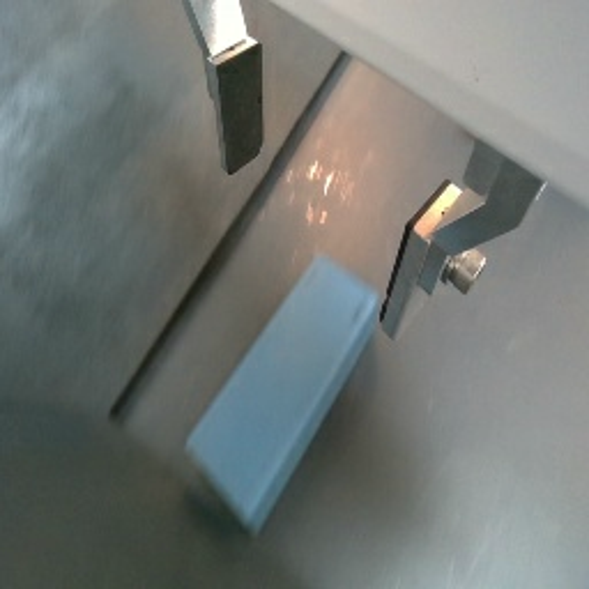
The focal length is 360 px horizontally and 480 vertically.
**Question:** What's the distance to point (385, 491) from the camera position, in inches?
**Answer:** About 6.6 inches from the camera.

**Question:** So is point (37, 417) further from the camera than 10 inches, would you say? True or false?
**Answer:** false

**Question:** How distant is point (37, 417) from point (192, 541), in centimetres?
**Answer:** Estimated: 8.8 centimetres.

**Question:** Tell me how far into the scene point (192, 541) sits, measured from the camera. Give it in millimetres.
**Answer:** Approximately 146 millimetres.

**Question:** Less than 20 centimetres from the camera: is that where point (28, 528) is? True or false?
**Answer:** true

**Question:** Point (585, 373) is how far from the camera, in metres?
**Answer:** That's 0.184 metres.

